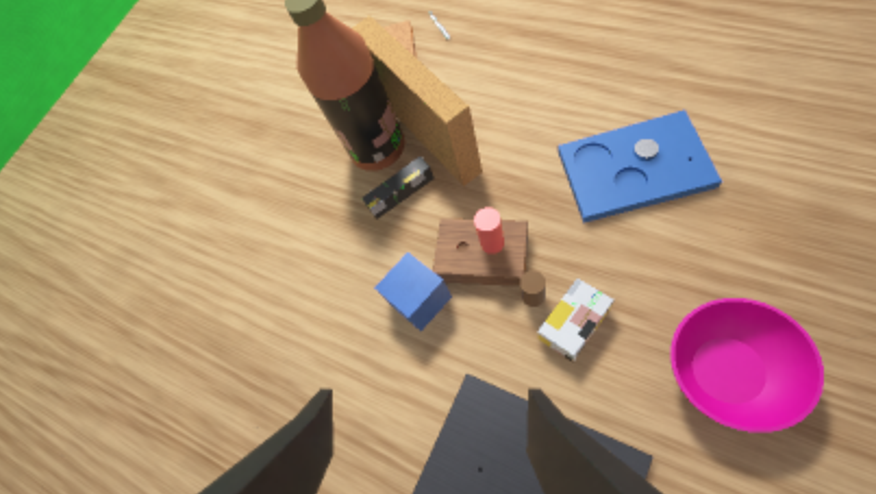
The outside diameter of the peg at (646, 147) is 0.02 meters.
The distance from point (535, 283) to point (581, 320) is 0.05 meters.
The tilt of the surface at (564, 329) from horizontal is 1 degree.
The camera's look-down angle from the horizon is 61 degrees.
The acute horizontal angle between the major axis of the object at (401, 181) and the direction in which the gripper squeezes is 34 degrees.
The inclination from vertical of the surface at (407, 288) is 90 degrees.
